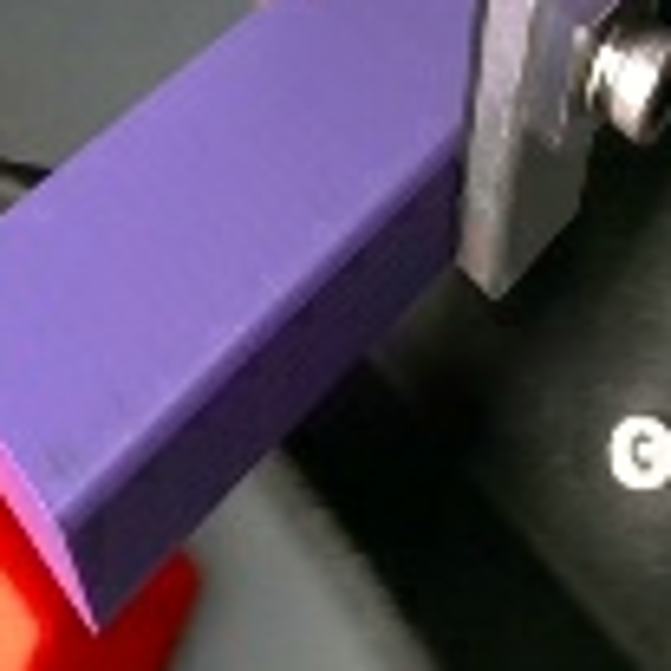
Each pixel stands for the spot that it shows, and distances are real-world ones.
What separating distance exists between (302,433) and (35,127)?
13.6 cm

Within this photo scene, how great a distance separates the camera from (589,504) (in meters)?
0.184

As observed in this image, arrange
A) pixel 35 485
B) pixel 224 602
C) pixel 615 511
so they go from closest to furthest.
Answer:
pixel 35 485
pixel 615 511
pixel 224 602

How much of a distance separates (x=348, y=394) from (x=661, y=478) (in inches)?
2.24

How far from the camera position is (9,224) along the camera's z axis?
14.0cm

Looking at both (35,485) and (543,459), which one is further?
(543,459)

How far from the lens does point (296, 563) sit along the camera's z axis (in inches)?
8.92

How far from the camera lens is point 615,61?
125 millimetres

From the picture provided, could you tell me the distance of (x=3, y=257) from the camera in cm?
13.7

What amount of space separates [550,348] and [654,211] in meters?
0.026

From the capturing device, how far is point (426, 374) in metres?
0.201

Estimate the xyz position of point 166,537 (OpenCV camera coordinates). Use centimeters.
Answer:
(-2.3, 2.1, 13.9)

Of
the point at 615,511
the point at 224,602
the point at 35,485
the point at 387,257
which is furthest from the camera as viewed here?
the point at 224,602

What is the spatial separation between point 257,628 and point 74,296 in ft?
0.370

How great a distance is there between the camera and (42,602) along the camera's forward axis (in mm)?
203

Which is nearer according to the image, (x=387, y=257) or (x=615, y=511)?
(x=387, y=257)

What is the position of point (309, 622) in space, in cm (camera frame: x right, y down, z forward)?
(-0.6, 4.7, 22.5)

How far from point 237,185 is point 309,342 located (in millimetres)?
19

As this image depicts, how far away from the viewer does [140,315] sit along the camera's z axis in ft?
0.439

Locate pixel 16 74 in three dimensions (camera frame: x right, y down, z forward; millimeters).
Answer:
(-86, -53, 275)

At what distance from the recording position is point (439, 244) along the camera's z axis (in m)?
0.157

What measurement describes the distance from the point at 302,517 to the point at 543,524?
0.176 feet

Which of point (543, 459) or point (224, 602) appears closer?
point (543, 459)
